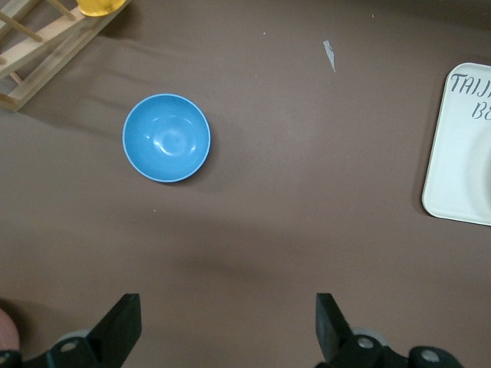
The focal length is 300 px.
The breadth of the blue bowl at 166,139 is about 137 millimetres.
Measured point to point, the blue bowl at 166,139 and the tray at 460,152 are 506 millimetres apart.
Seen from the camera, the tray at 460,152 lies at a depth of 512 millimetres.
